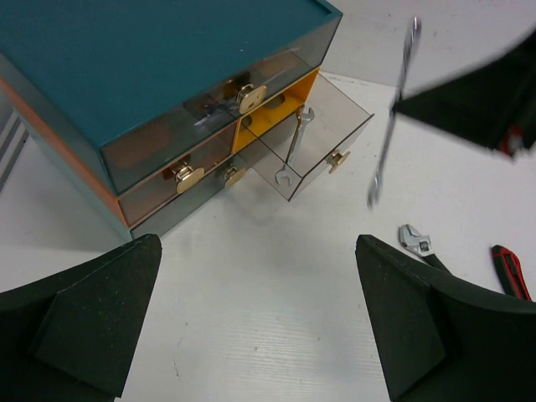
Question: Relative to the small silver open-end wrench @ (x=283, y=171), is the gripper on the right?
A. Yes
B. No
Answer: B

Question: Should the gripper move right or left so that it ends up farther from the tan knob @ (x=336, y=159)?
A. right
B. left
Answer: B

